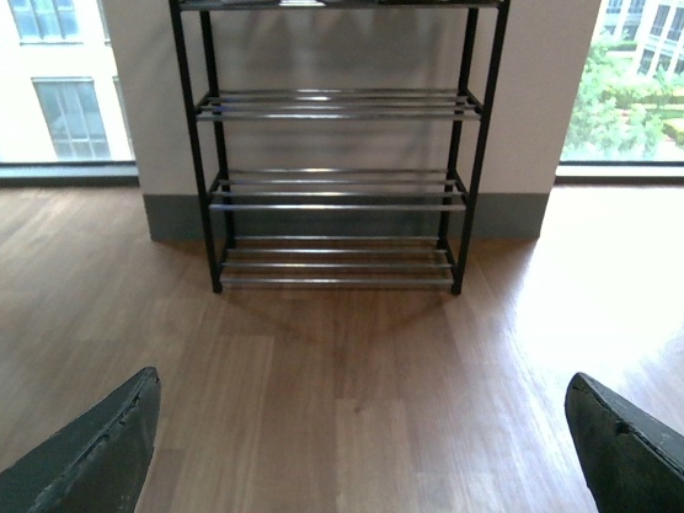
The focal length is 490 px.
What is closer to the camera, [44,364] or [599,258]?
[44,364]

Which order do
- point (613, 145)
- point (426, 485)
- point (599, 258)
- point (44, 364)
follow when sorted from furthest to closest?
1. point (613, 145)
2. point (599, 258)
3. point (44, 364)
4. point (426, 485)

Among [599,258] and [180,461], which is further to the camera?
[599,258]

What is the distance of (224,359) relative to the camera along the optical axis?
819mm

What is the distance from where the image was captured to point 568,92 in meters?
1.01

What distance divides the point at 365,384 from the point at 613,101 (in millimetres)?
1178

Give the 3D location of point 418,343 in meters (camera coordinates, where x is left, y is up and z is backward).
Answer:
(-0.135, -0.155, -0.866)

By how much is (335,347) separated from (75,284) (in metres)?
0.58

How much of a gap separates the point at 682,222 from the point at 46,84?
1.77m

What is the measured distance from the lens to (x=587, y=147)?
1500 millimetres

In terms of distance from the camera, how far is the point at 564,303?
985 mm

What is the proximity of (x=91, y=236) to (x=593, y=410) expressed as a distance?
4.207ft

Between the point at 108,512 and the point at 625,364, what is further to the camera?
the point at 625,364

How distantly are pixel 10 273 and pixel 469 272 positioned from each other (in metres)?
1.00

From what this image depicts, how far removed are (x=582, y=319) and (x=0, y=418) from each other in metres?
1.00

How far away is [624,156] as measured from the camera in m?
1.51

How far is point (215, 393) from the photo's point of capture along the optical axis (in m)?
0.76

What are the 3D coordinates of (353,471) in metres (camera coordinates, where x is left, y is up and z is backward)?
(-0.015, -0.288, -0.645)

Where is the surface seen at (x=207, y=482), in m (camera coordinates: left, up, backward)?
(0.178, -0.298, -0.625)

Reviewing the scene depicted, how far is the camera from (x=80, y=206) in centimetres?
133.3

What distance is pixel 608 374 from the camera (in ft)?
2.64

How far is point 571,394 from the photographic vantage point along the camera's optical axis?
0.10m

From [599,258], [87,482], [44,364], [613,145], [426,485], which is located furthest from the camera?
[613,145]
